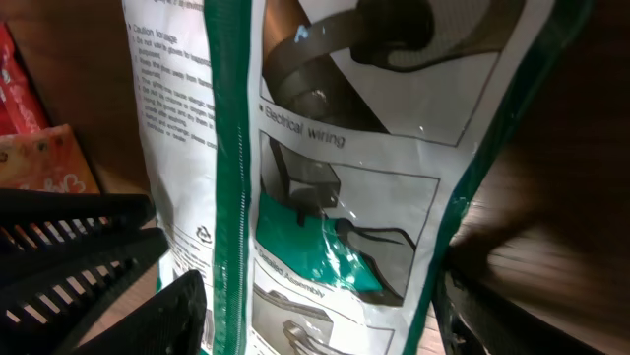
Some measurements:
Estimate depth: pixel [550, 35].
Approx. 61mm
Roughly how much farther back than pixel [484, 57] is pixel [36, 326]?
Approx. 58mm
Estimate the camera's range to pixel [292, 154].
Approx. 88mm
In the actual world, pixel [200, 247] is how far from pixel [484, 57]?
Approx. 119mm
Range to pixel [485, 243]?
Approx. 85mm
checking depth order, pixel [200, 247] or pixel [481, 39] nearer the camera?
Pixel [481, 39]
